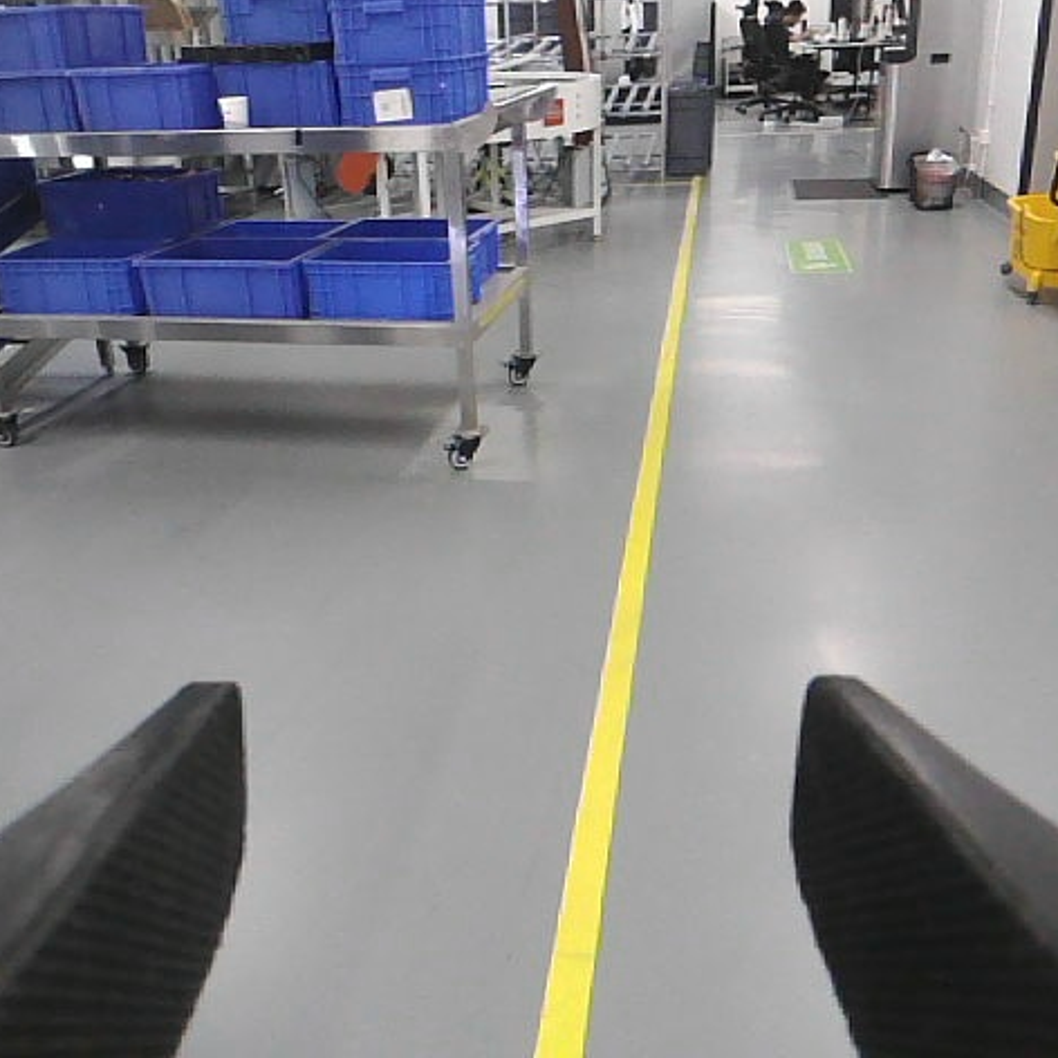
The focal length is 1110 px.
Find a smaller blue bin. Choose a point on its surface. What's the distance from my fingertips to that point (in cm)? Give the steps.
Where the fingertips would meet: at (527, 762), depth ≈ 12.0 cm
Smaller blue bin: at (155, 95), depth ≈ 284.5 cm
Ahead = object depth - fingertip depth = 284.5 - 12.0 = 272.5 cm
Right of the fingertips ≈ -94.6 cm
Down from the fingertips ≈ -102.6 cm
Total distance = √(ahead² + right² + down²) = √(272.5² + (-94.6)² + (-102.6)²) = 306.2 cm
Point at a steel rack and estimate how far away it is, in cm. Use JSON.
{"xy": [41, 335], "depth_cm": 311.9}
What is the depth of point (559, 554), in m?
2.491
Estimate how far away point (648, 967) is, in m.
1.421
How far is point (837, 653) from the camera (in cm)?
208.1
